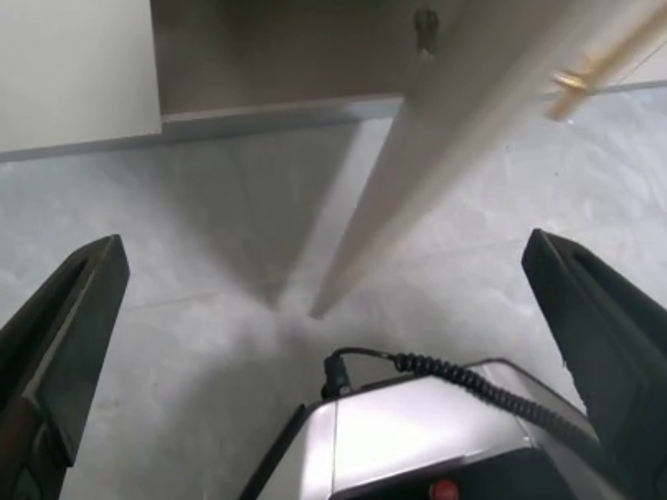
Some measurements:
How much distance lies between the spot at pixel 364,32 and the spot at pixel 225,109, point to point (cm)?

That's roughly 27.9 cm.

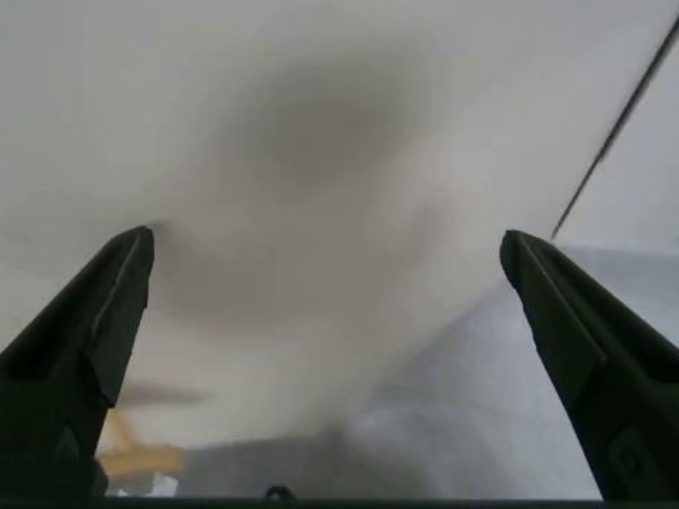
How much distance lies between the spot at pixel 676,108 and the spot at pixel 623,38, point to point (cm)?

That's roughly 8.5 cm.

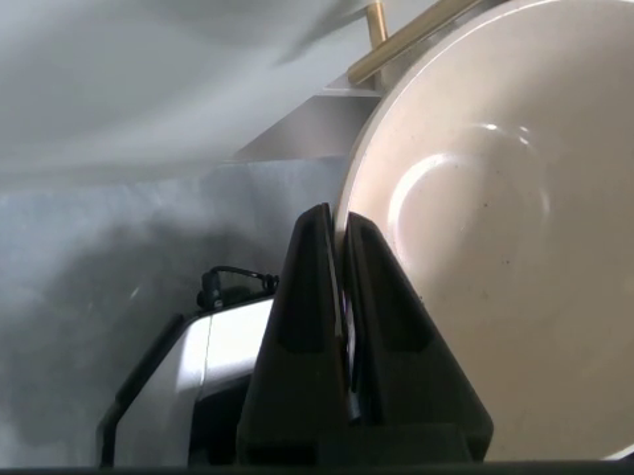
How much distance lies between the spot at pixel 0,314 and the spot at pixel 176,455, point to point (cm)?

That's roughly 32.8 cm.

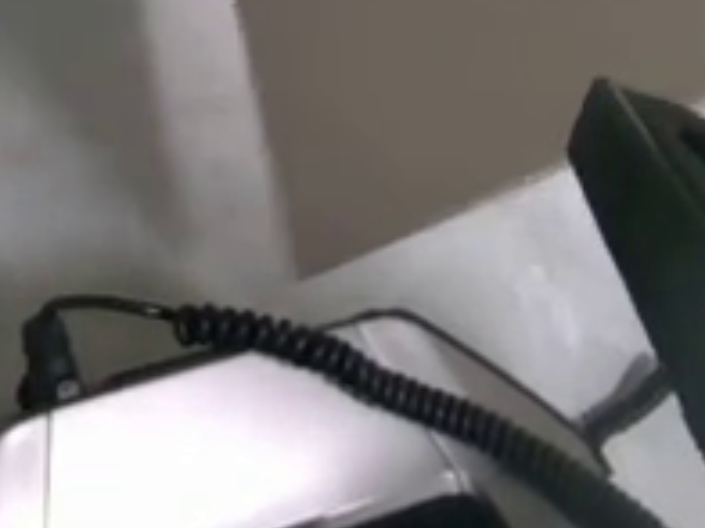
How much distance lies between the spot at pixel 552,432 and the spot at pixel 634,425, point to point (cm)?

That's roughly 33.8 cm.

